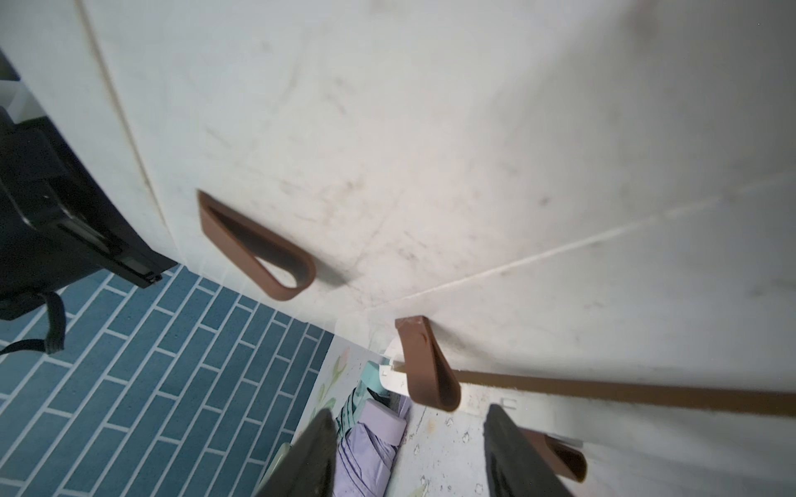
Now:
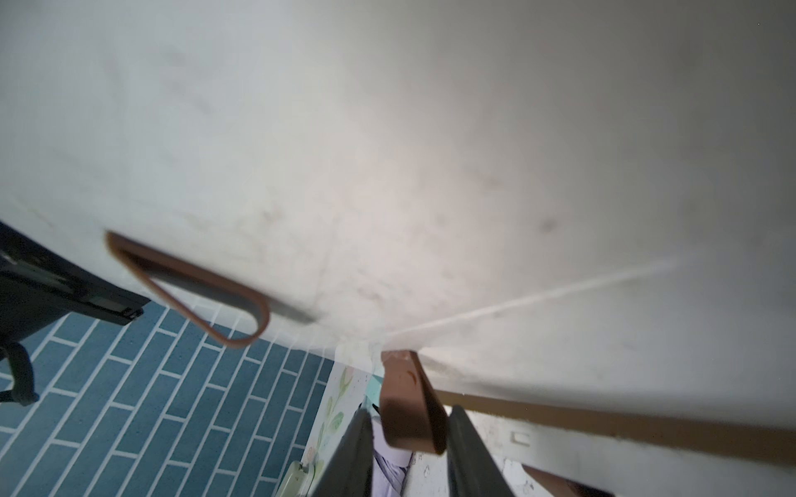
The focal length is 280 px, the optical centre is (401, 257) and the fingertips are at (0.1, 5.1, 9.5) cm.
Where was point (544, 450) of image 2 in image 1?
[528, 412]
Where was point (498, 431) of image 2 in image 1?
[489, 398]
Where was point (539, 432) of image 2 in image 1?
[524, 397]
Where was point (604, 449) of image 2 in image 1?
[580, 410]
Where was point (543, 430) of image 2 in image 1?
[528, 395]
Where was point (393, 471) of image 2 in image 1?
[385, 448]
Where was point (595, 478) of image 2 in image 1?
[571, 433]
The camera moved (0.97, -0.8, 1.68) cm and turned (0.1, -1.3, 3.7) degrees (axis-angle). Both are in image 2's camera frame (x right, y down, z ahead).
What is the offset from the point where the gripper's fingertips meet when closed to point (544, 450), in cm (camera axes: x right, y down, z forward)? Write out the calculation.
Same point in image 1: (528, 412)
Lens distortion: small
Corrected for the turn = (528, 412) rotated by (-0.1, 1.3, -3.7) degrees = (546, 406)
Disparity in y = 406 - 450 = -44 px
Pixels from centre = 406 - 257 = 149 px
Depth = (focal length · move down - pixels from centre · move ahead) / disparity = (280 · (-0.8) - 149 · 1.68) / (-44) = (-224 - 250.32) / (-44) = -474.32 / (-44) = 10.8 cm
Right of the camera ≈ 5.5 cm
Down from the camera ≈ 7.0 cm
From the fingertips = (right, down, depth) - fingertips = (5.5, 7.0, 10.8) - (0.1, 5.1, 9.5) = (5.4, 1.9, 1.3) cm
Between the fingers? no
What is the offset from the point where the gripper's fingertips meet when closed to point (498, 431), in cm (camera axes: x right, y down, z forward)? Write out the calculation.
Same point in image 1: (489, 398)
Lens distortion: small
Corrected for the turn = (489, 398) rotated by (-0.1, 1.3, -3.7) degrees = (505, 393)
Disparity in y = 393 - 431 = -38 px
Pixels from centre = 393 - 257 = 136 px
Depth = (focal length · move down - pixels from centre · move ahead) / disparity = (280 · (-0.8) - 136 · 1.68) / (-38) = (-224 - 228.48) / (-38) = -452.48 / (-38) = 11.9 cm
Right of the camera ≈ 4.1 cm
Down from the camera ≈ 6.9 cm
From the fingertips = (right, down, depth) - fingertips = (4.1, 6.9, 11.9) - (0.1, 5.1, 9.5) = (4.0, 1.8, 2.4) cm
Between the fingers? no
